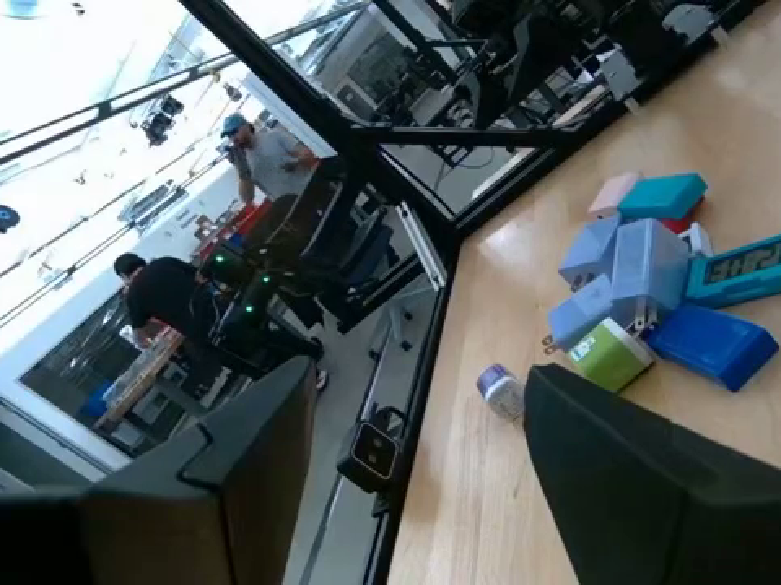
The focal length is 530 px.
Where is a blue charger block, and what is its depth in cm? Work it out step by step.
Location: (706, 340)
Endpoints: (665, 319), (762, 367)
Size in pixels = sqrt((762 - 665)^2 + (367 - 319)^2) = 108 px
True size ≈ 6.0 cm
Depth = focal length * true size / size in pixels = 530 * 6.0 / 108 = 29.4 cm
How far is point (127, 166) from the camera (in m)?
4.652
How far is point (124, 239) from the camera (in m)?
4.651
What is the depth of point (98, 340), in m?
4.313
